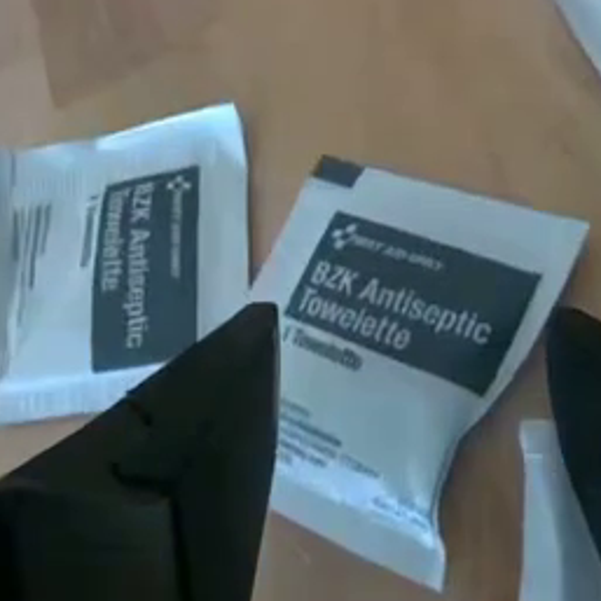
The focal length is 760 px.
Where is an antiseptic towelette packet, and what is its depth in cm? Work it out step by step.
Pixel: (403, 344)
Endpoints: (309, 530), (450, 188)
Size in pixels = √((450 - 309)² + (530 - 188)²) = 370 px
True size ≈ 5.6 cm
Depth = focal length · true size / size in pixels = 760 · 5.6 / 370 = 11.5 cm
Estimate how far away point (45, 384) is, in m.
0.134
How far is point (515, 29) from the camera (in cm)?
13.3
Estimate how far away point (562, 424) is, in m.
0.099
